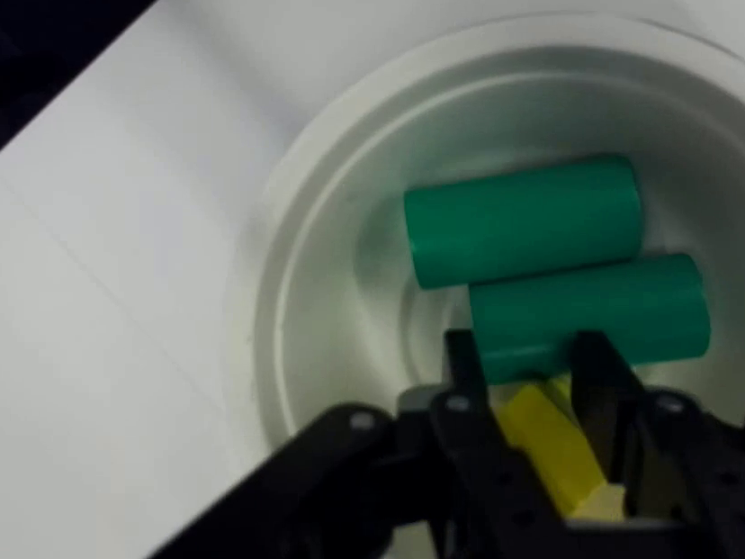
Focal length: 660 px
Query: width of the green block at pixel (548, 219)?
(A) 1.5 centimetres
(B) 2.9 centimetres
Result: (B)
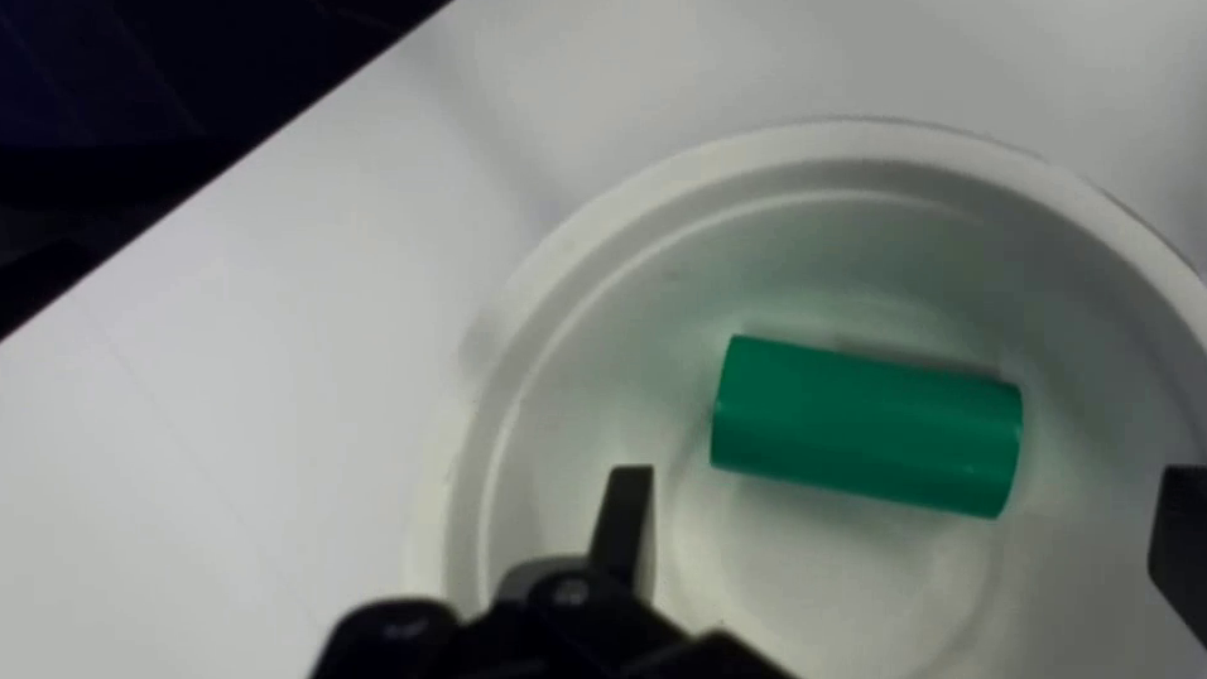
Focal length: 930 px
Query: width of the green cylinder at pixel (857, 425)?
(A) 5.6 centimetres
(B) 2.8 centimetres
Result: (B)
